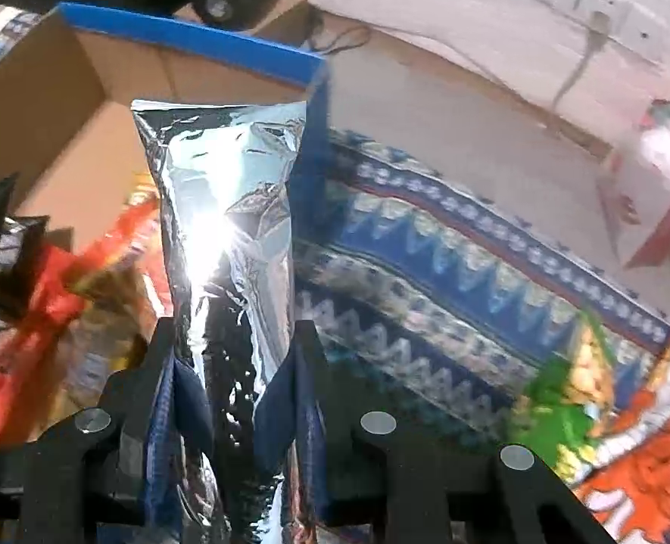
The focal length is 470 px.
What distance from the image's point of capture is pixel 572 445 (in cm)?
23.7

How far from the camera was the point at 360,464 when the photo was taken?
0.245 ft

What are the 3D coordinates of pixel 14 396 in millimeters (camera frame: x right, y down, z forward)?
(-190, 84, 229)

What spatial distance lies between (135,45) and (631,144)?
68.2 centimetres

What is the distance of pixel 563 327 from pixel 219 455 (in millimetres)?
274

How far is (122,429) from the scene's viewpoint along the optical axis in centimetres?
7.3

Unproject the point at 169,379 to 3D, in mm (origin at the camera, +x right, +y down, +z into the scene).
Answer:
(-33, 23, 90)

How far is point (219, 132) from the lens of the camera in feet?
0.364

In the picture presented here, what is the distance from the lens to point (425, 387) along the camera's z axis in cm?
27.7

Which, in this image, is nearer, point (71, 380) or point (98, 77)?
point (71, 380)

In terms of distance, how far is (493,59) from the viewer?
2.587 ft

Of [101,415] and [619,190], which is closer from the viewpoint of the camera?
[101,415]

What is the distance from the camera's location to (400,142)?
2.651ft

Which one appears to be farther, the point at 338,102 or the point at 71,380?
the point at 338,102

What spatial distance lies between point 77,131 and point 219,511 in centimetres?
35.6

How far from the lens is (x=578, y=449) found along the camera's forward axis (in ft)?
0.772

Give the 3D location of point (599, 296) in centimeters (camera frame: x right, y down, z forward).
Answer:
(19.2, 2.2, 29.8)

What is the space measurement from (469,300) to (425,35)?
0.714 meters

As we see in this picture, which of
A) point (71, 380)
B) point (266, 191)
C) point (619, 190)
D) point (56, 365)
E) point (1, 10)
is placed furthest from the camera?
point (619, 190)

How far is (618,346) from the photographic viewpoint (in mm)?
294

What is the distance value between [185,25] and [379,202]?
0.564 ft

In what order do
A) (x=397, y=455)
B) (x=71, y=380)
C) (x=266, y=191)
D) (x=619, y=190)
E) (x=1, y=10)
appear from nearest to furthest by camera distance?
(x=397, y=455)
(x=266, y=191)
(x=71, y=380)
(x=1, y=10)
(x=619, y=190)

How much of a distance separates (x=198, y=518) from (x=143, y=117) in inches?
4.06
